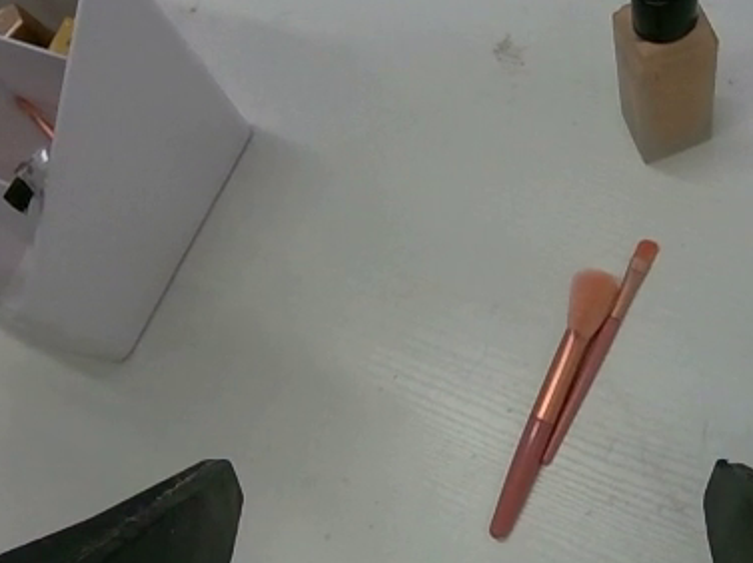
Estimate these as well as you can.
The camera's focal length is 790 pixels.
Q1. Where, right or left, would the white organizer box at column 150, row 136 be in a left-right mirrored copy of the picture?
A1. right

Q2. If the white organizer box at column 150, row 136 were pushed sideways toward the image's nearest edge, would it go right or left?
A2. left

